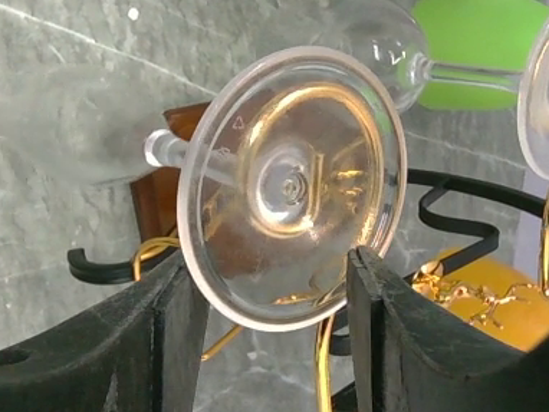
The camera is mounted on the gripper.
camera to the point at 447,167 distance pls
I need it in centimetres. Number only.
59.1
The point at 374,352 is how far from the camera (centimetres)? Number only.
10.4
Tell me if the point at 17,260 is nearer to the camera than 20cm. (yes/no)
No.
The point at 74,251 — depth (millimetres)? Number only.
345
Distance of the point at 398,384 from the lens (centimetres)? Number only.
8.5
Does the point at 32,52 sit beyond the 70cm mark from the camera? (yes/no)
No.
